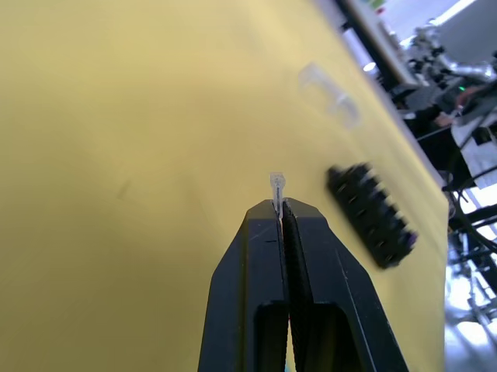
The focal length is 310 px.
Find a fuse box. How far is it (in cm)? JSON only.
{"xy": [370, 225], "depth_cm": 26.8}
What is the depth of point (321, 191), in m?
0.261
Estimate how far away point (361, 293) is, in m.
0.061
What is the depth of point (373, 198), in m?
0.264
